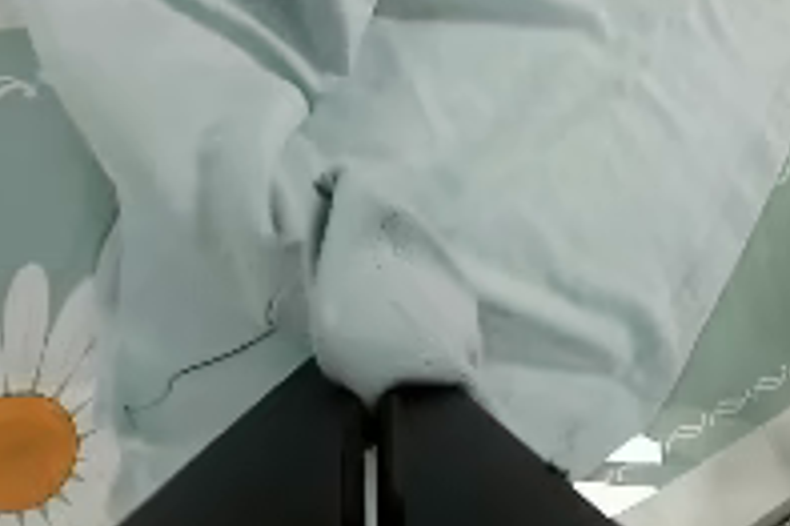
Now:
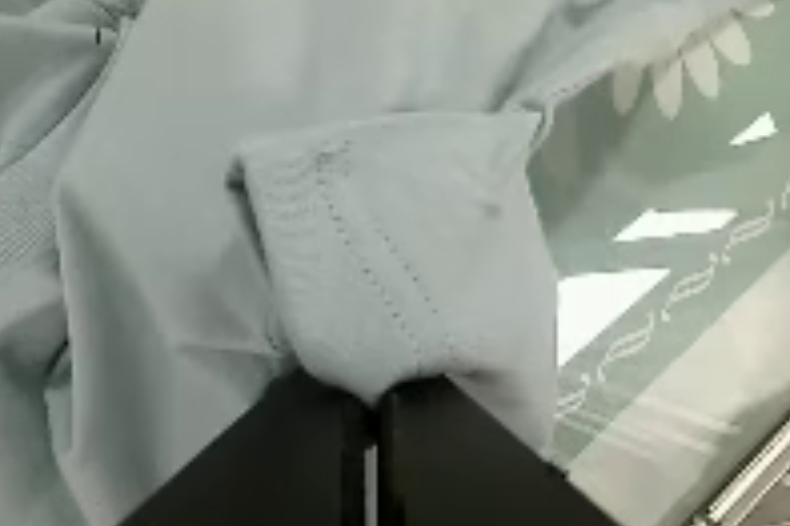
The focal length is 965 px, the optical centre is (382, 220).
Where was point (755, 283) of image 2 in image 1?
[689, 472]
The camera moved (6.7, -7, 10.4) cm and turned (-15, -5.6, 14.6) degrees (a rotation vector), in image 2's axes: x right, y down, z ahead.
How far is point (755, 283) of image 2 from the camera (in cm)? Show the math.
In image 1: (689, 472)
Lens distortion: small
With the camera's turn undone = (689, 472) rotated by (15, 5.6, -14.6) degrees = (811, 123)
Shift in y = 123 - 283 = -160 px
Pixels from centre = 123 - 220 = -97 px
Depth = (focal length · move down - pixels from centre · move ahead) / shift = (965 · (-7) - (-97) · 10.4) / (-160) = (-6755 - (-1008.8)) / (-160) = -5746.2 / (-160) = 35.9 cm
